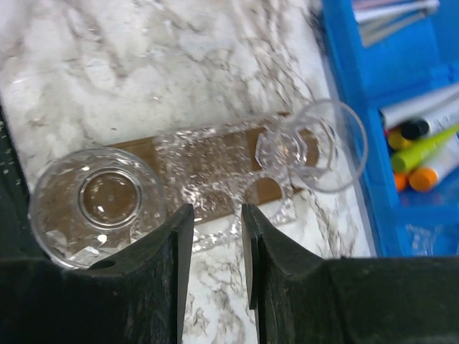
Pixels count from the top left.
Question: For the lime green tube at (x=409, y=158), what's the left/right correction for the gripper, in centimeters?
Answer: 25.1 cm right, roughly.

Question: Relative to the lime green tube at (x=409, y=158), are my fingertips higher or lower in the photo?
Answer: In the photo, the fingertips appear lower than the lime green tube at (x=409, y=158).

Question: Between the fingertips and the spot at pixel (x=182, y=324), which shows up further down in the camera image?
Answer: The spot at pixel (x=182, y=324) is further down in the camera image.

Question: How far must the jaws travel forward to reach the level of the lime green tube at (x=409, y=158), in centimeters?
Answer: Approx. 17.2 cm.

